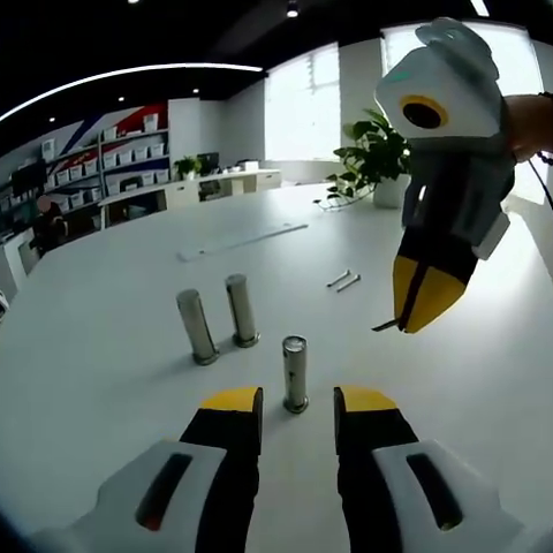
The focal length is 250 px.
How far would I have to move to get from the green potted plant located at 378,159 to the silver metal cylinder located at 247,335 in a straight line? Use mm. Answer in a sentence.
The actual distance between the green potted plant located at 378,159 and the silver metal cylinder located at 247,335 is close to 720 mm.
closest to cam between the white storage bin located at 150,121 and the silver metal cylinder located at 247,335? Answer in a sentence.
In the depth comparison of the white storage bin located at 150,121 and the silver metal cylinder located at 247,335, the closer one is the silver metal cylinder.
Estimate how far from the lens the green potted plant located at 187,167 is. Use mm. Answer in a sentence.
Looking through the camera, the green potted plant located at 187,167 is about 2786 mm away.
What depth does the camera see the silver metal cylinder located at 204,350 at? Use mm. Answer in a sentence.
The camera sees the silver metal cylinder located at 204,350 at a depth of 191 mm.
